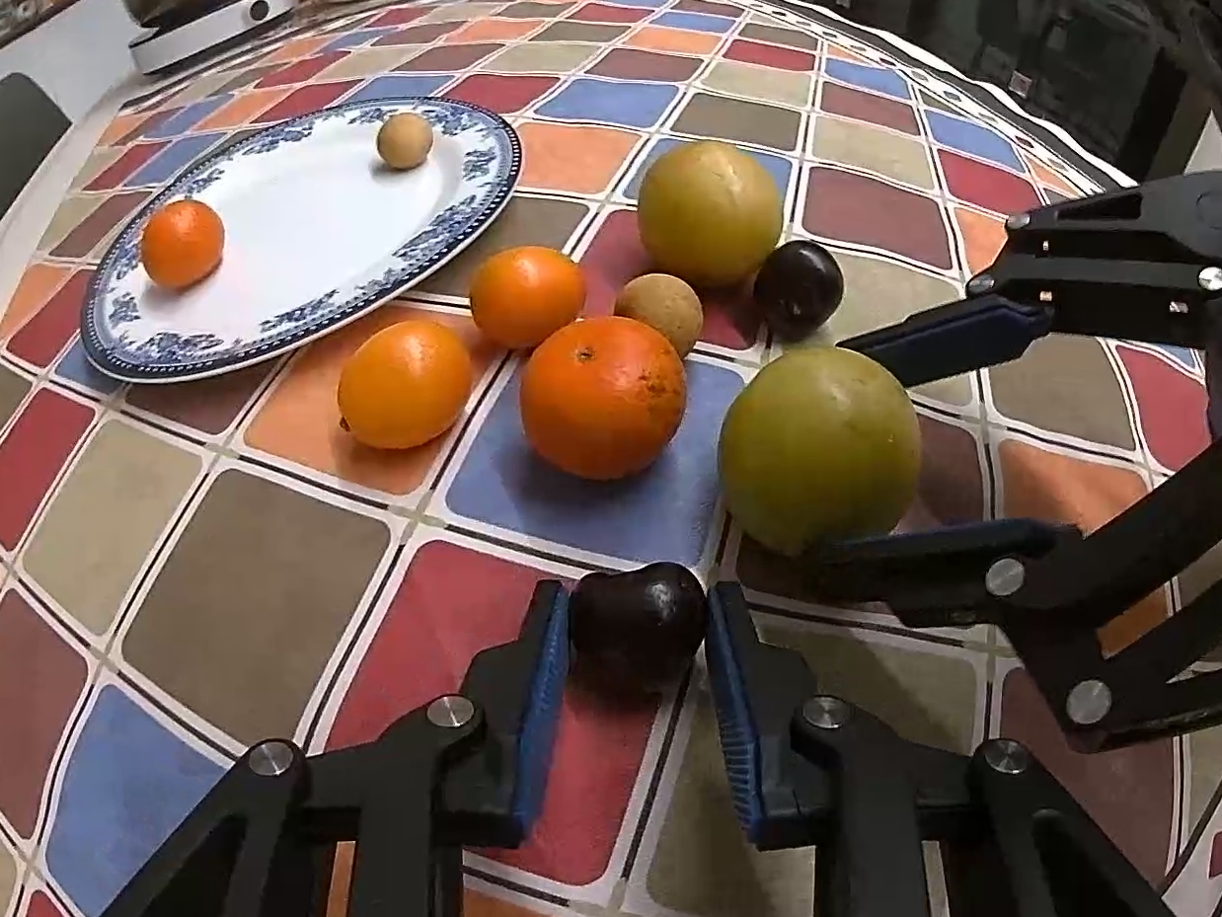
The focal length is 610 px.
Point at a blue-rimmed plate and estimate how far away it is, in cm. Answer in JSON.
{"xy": [328, 231], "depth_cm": 22.3}
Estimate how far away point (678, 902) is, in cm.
9.8
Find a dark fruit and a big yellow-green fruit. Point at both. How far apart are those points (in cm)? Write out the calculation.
Dark fruit: pixel (800, 284), depth ~ 17.6 cm
Big yellow-green fruit: pixel (821, 445), depth ~ 11.9 cm
Gap across the image ~ 5.1 cm
Depth gap = 17.6 - 11.9 = 5.7 cm
Straight-line distance = sqrt(gap across the image**2 + depth gap**2) = sqrt(5.1**2 + 5.7**2) = 7.6 cm
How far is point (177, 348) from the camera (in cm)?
17.0
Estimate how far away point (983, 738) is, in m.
0.12
